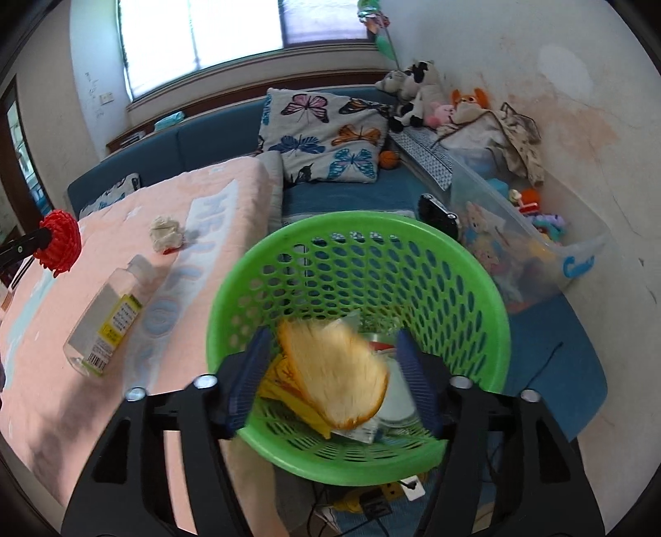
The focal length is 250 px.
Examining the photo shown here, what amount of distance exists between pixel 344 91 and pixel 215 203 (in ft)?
3.334

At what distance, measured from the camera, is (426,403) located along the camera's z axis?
0.072m

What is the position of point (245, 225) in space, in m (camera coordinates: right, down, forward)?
(-0.120, -0.056, 0.331)

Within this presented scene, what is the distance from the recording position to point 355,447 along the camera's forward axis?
0.205 m

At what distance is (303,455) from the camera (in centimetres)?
13.5

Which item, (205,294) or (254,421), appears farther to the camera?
(205,294)

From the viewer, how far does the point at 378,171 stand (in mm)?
1046

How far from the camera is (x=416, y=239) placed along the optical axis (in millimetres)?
274

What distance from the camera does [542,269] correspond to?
1.264ft

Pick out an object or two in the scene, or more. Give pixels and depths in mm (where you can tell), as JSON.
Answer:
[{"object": "pink blanket-covered table", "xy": [53, 392]}, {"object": "clear plastic bottle", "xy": [105, 318]}, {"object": "green basket", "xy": [467, 264], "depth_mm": 231}, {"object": "blue sofa", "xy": [351, 198], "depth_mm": 913}, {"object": "butterfly pillow", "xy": [326, 140], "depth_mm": 1007}, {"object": "orange peel", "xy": [334, 376]}]

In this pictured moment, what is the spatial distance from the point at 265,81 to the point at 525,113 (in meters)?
1.365

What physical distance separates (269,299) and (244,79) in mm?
1857

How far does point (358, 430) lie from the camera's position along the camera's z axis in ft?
0.798

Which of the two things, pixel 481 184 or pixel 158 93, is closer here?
pixel 481 184

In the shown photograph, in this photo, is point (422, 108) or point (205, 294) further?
point (422, 108)

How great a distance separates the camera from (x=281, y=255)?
29.1 centimetres

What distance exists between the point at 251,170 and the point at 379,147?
785 mm

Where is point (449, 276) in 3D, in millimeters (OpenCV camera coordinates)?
(126, 11, 256)
